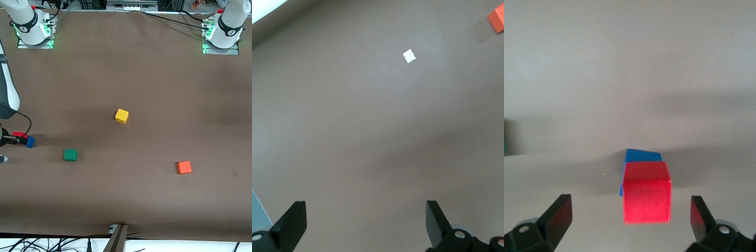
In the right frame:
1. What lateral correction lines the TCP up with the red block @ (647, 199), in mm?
11 mm right
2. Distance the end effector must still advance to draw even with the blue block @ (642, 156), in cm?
about 11.5 cm
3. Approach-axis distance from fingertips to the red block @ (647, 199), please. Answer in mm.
about 38 mm
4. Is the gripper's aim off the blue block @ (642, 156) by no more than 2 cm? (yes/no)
yes
